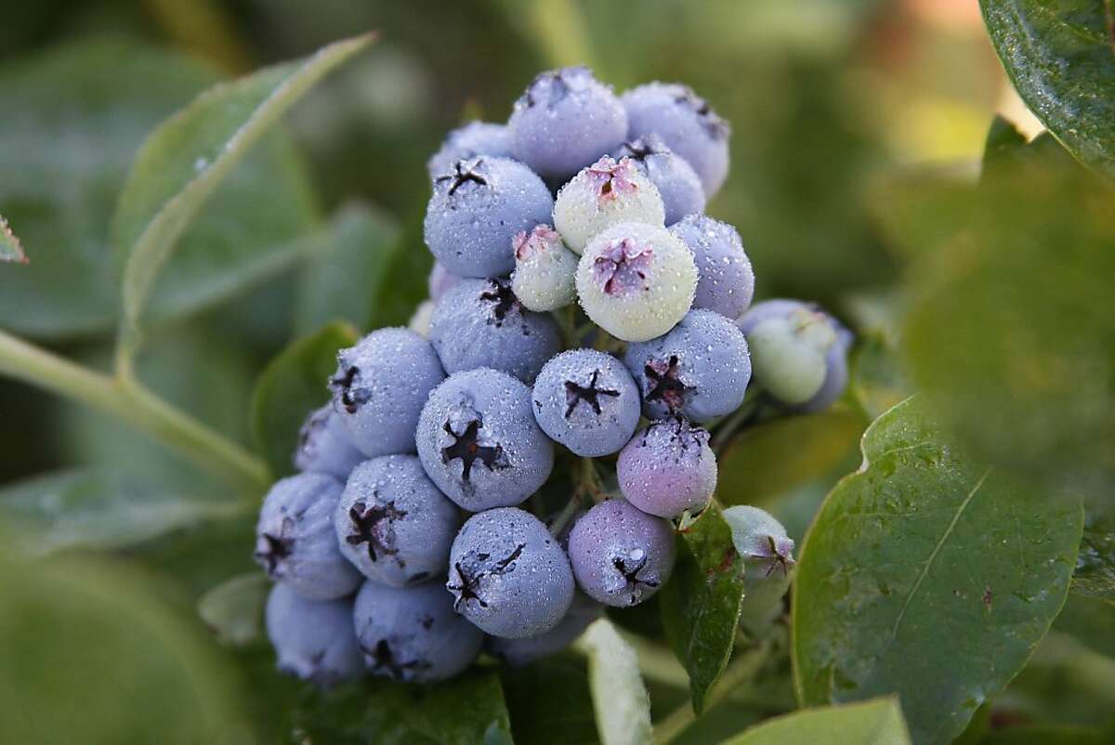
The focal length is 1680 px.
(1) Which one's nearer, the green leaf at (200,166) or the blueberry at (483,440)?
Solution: blueberry
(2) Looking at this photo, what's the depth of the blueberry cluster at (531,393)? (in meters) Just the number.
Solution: 0.179
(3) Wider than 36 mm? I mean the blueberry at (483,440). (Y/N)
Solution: N.
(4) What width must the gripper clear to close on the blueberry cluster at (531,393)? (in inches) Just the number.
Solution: 1.9
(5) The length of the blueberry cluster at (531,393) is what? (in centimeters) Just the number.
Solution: 7.5
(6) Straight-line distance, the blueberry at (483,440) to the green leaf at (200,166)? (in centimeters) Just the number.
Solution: 7.1
